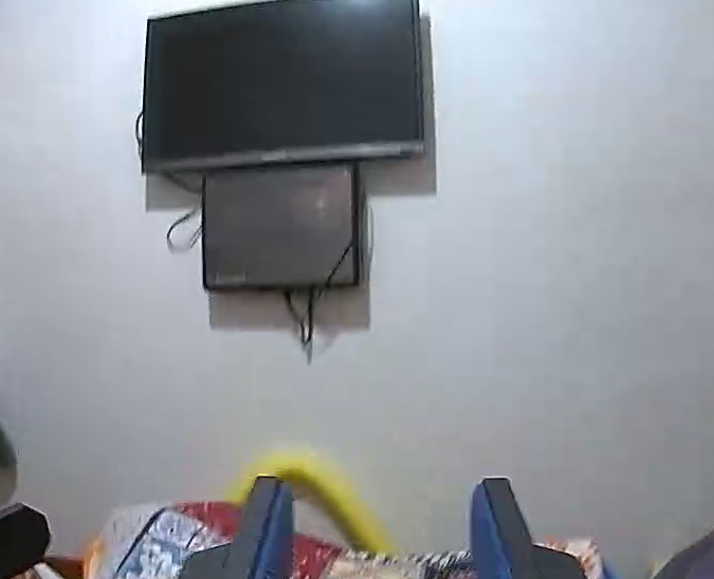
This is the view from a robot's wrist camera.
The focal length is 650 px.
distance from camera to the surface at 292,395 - 1.63 meters
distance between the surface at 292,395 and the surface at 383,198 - 0.54 meters
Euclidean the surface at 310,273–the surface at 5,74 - 1.20 meters
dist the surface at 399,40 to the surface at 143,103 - 0.68 meters
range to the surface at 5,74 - 1.76 meters
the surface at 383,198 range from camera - 1.60 meters
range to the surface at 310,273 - 1.55 meters
